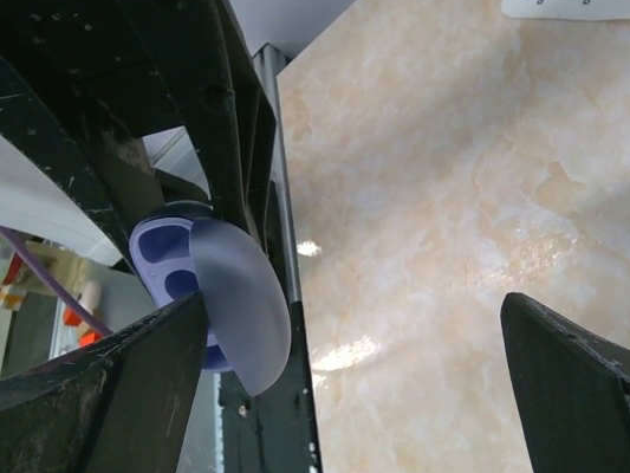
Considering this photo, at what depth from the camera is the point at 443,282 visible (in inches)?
14.22

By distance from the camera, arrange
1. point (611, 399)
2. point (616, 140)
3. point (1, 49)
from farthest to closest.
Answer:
point (616, 140) → point (1, 49) → point (611, 399)

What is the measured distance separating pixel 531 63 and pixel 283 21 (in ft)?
1.222

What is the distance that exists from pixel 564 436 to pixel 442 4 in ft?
1.414

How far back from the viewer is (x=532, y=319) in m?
0.118

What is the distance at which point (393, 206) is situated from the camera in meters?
0.419

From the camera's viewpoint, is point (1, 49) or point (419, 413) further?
point (419, 413)

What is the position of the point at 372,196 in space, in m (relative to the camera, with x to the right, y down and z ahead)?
(0.051, -0.034, 0.440)

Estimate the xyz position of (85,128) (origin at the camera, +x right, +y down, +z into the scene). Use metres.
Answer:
(-0.072, -0.034, 0.170)

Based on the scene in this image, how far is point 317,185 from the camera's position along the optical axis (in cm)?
50.4

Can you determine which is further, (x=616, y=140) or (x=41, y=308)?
(x=41, y=308)

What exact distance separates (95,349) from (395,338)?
299 millimetres

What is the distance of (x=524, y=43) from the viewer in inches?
14.45

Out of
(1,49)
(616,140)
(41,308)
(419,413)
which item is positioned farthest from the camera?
(41,308)

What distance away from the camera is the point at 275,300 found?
160 mm

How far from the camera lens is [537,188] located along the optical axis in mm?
326

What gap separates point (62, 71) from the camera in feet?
0.541

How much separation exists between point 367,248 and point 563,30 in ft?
0.729

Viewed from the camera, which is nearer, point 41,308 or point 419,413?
point 419,413

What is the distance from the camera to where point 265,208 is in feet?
0.672

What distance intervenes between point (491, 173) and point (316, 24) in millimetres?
385

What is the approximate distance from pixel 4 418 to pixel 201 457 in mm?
481

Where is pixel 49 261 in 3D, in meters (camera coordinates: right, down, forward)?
(-0.414, 0.039, 0.845)
